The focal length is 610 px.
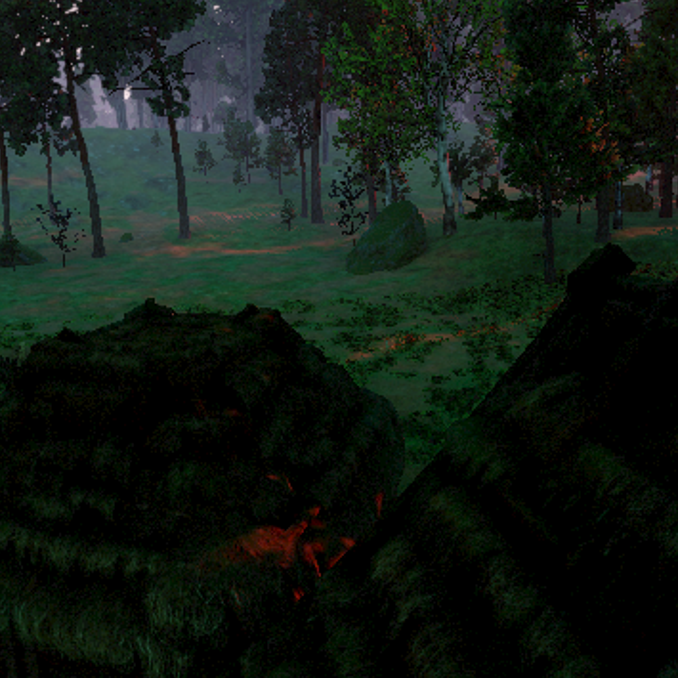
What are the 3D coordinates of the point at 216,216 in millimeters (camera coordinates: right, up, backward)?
(-15238, 15166, -72699)

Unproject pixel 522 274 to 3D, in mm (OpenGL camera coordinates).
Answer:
(10970, 4165, -38576)

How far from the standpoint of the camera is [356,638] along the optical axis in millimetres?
5642

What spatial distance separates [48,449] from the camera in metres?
8.76

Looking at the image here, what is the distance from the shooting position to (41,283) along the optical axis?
45888 millimetres

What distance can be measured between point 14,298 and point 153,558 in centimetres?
4030

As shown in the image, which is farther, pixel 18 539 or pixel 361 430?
pixel 361 430

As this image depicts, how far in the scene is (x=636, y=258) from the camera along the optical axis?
3656cm

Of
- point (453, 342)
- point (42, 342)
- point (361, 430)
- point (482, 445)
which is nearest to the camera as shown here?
point (482, 445)

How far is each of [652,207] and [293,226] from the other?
34.9 meters

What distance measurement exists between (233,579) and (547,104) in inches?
1200

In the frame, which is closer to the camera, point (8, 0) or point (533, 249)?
point (533, 249)

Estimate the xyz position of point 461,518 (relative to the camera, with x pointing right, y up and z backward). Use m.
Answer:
(0.99, -1.49, -5.49)

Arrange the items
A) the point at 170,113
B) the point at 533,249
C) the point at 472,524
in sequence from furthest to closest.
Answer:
the point at 170,113
the point at 533,249
the point at 472,524

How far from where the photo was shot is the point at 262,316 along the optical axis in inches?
429

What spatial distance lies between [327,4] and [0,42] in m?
31.7

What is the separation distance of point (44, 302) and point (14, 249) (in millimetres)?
14556

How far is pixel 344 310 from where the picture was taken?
3698cm

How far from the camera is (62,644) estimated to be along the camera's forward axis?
776 cm

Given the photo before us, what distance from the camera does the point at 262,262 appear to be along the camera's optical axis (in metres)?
50.8

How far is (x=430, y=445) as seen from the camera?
1914 centimetres

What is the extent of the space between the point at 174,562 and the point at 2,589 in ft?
8.96

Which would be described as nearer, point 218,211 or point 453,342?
point 453,342
